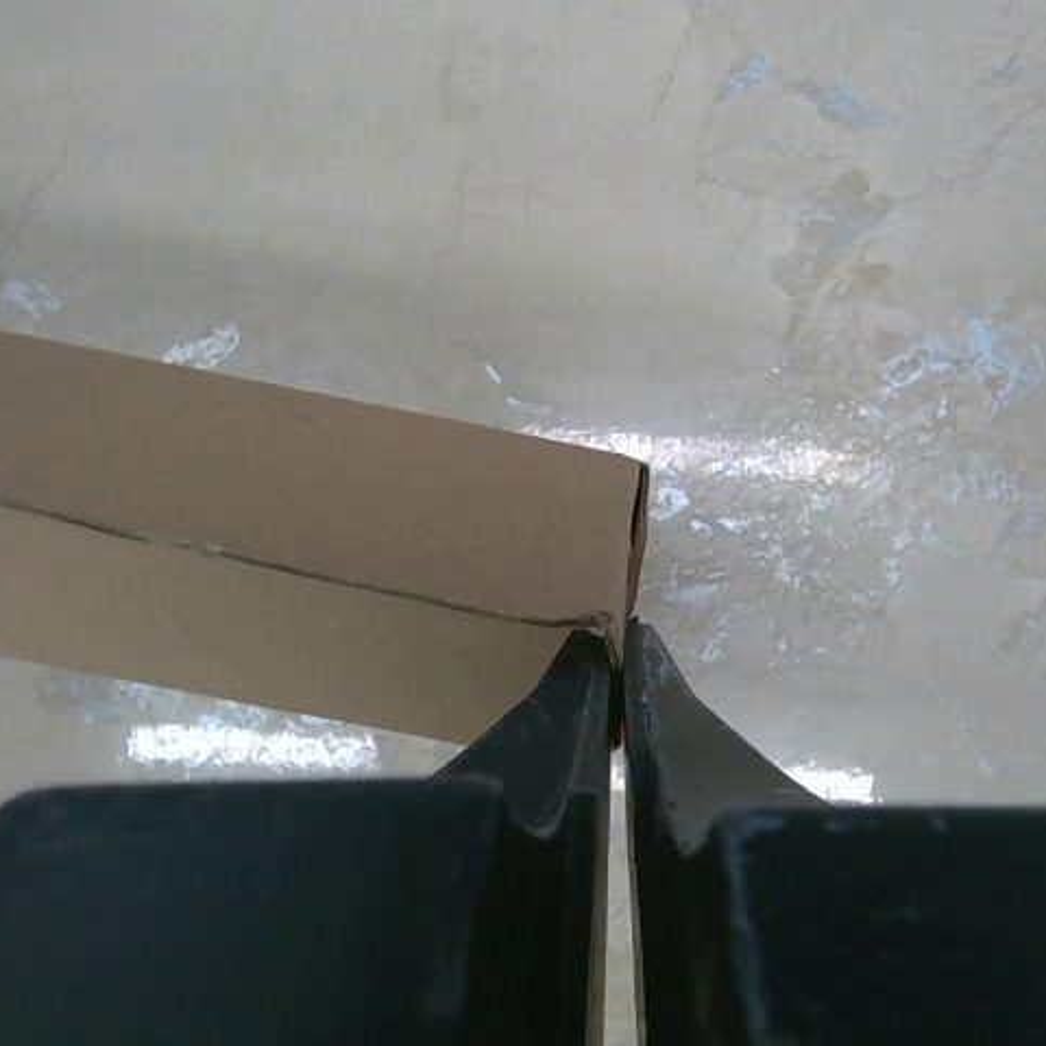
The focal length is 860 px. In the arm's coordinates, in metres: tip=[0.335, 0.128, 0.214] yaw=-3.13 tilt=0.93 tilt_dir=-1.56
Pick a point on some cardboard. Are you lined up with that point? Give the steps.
Cardboard: pixel (125, 517)
Where the gripper would land if lowered vertically: (624, 606)
Gap right in the picture ≈ -0.083 m
Gap up in the picture ≈ 0.020 m
Picture right, in the arm's axes = (cos(yaw), sin(yaw)) = (cos(-3.13), sin(-3.13)) = (-1.000, -0.012)
Picture up, in the arm's axes = (-sin(yaw), cos(yaw)) = (0.012, -1.000)
Move = gap right × picture right + gap up × picture up = -0.083 × (-1.000, -0.012) + 0.020 × (0.012, -1.000) = (0.083, -0.019) m
Goal = tip + move = (0.335, 0.128) + (0.083, -0.019) = (0.418, 0.109) m
Length of the move = √(0.083² + (-0.019)²) = 0.085 m
Lined up (within 0.02 m)? 0.085 ≥ 0.02, so no
